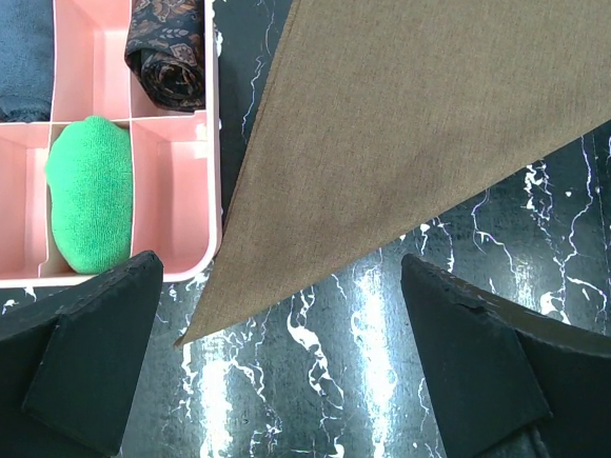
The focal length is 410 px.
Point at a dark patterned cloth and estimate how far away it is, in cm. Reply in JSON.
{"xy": [164, 46], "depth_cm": 28.3}
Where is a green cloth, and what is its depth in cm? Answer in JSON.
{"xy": [90, 168], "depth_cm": 28.1}
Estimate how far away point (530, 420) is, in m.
0.074
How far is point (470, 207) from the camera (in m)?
0.365
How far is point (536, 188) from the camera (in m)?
0.365
